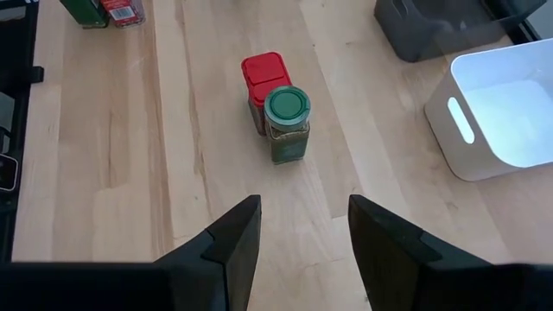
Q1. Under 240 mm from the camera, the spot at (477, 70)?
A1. no

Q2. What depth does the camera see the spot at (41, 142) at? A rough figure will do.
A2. Its depth is about 370 mm.

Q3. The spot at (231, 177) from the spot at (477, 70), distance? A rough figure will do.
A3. Estimated: 340 mm.

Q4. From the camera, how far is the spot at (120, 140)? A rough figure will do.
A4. Roughly 372 mm.

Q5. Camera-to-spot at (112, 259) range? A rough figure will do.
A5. Around 318 mm.

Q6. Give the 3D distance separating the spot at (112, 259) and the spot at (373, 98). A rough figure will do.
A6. I get 390 mm.

